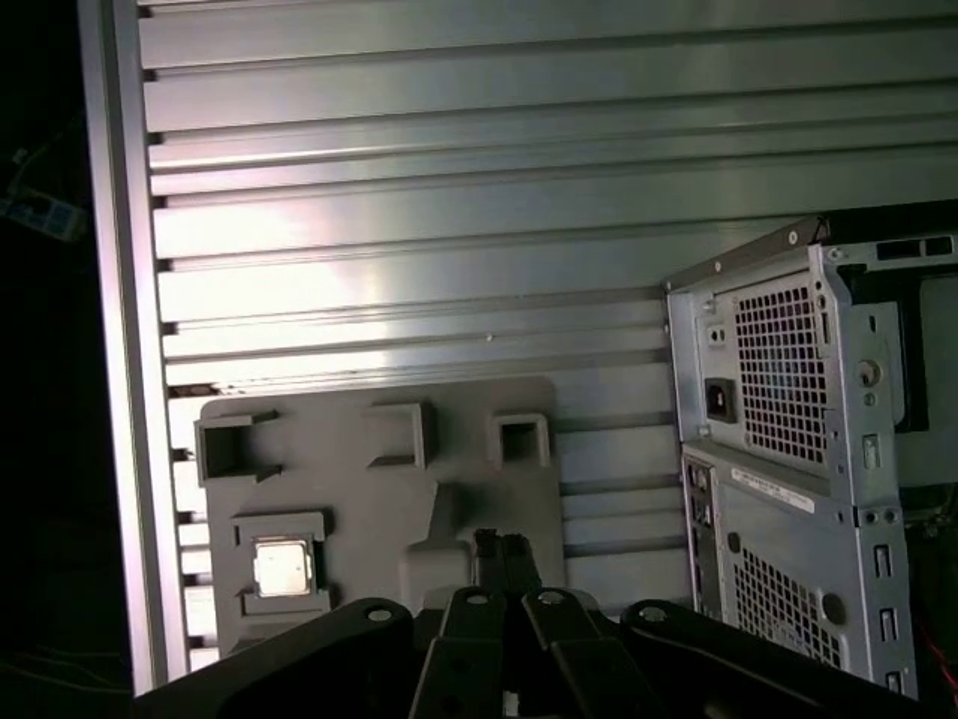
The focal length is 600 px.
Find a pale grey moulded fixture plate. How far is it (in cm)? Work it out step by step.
Pixel: (376, 496)
Endpoints: (210, 529), (561, 488)
Size in pixels = √((561 − 210)² + (529 − 488)²) = 353 px
True size ≈ 21.9 cm
Depth = focal length × true size ÷ size in pixels = 600 × 21.9 ÷ 353 = 37.2 cm
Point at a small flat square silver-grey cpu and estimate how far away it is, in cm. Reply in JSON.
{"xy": [280, 566], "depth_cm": 35.3}
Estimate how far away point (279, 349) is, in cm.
37.3
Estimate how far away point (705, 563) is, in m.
0.341
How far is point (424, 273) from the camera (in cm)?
37.2
